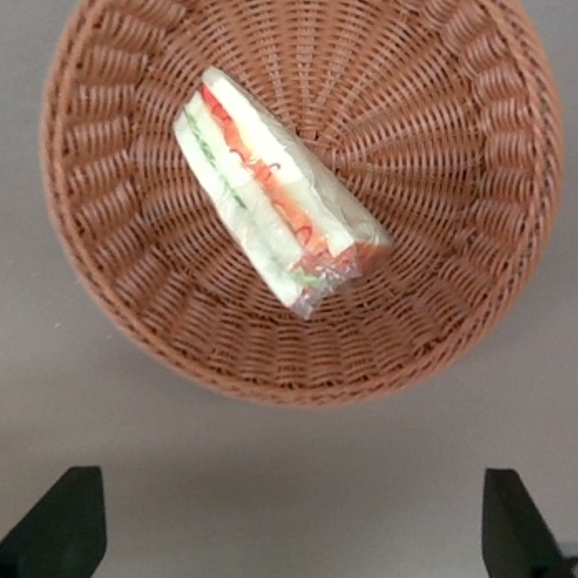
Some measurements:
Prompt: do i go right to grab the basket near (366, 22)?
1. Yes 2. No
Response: 1

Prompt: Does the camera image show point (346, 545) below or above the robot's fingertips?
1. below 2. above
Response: 1

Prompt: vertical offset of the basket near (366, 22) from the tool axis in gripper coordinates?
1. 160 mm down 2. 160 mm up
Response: 2

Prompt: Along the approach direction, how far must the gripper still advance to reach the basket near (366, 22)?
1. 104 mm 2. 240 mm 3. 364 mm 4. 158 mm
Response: 2

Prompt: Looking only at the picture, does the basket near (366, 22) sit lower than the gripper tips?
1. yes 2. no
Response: 2

